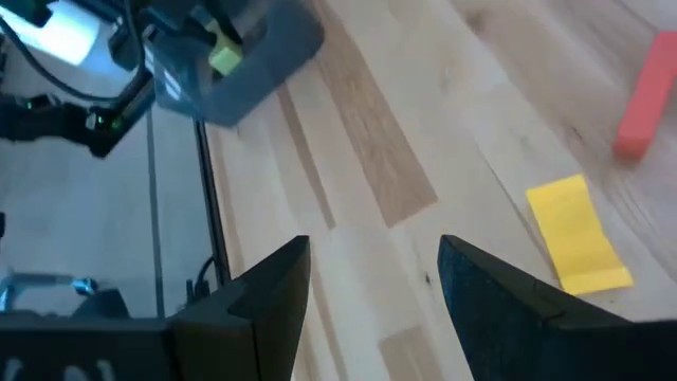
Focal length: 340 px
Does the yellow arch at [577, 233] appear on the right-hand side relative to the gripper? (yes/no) Yes
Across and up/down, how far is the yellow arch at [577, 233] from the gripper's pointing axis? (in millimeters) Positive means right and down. 121, 32
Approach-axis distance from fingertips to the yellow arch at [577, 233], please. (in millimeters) 75
